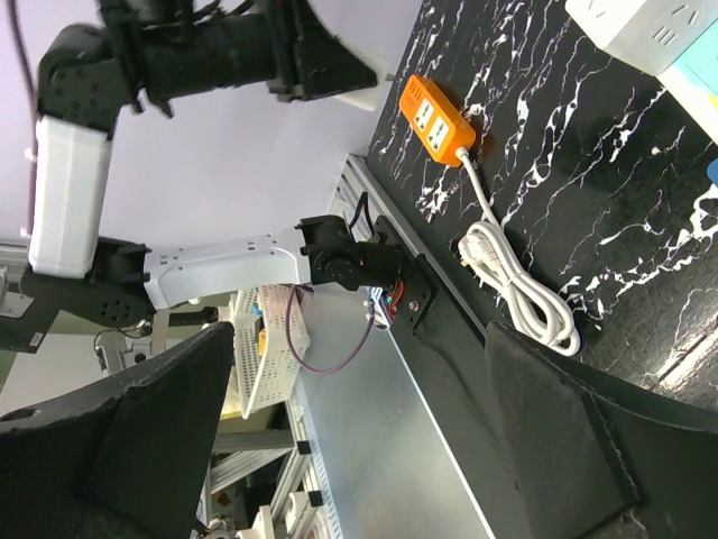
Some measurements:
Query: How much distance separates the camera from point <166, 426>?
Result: 99 millimetres.
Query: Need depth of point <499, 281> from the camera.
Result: 433 millimetres.
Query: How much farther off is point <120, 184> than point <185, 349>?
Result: 643 millimetres.
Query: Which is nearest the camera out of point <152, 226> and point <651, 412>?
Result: Point <651, 412>.
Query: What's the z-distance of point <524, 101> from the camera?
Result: 452 millimetres.
